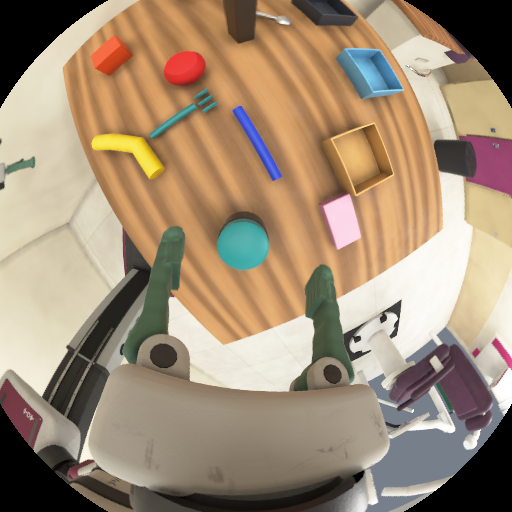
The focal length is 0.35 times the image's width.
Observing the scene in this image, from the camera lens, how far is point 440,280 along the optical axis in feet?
4.67

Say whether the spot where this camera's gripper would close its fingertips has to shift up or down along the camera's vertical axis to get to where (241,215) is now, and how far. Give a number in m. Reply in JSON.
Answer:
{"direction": "up", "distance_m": 0.058}

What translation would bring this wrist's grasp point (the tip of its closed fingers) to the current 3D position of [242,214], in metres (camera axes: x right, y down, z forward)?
(-0.014, -0.061, 0.105)

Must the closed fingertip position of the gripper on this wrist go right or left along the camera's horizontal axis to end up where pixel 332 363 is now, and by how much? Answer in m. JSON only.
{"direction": "right", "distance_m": 0.037}

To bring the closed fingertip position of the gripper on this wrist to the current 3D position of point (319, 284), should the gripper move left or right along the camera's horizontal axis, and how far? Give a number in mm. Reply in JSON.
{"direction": "right", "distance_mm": 48}

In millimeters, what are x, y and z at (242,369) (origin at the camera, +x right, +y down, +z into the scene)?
(-157, 1316, 1775)

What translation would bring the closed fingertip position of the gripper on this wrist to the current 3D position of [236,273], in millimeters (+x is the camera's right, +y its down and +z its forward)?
(-29, 26, 172)

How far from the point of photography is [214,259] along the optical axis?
294mm

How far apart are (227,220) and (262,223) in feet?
0.16

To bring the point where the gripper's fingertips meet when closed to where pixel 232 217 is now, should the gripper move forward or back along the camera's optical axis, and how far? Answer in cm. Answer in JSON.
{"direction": "forward", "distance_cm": 10.3}

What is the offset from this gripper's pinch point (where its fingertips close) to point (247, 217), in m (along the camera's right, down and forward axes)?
(-0.006, -0.054, 0.090)

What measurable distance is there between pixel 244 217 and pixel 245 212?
0.103 feet

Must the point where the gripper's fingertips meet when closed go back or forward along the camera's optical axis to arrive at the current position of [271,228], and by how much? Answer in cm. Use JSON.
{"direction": "forward", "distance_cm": 13.9}

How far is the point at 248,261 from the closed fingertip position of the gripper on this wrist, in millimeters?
93

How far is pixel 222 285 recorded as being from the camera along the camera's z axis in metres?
0.32

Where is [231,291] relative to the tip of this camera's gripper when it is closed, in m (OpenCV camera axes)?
(-0.041, 0.062, 0.188)

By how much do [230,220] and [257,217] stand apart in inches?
1.73

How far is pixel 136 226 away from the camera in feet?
0.85

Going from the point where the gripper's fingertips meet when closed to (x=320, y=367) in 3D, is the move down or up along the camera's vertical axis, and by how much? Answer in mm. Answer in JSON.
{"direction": "down", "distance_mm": 41}

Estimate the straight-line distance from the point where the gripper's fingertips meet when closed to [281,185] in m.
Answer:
0.16
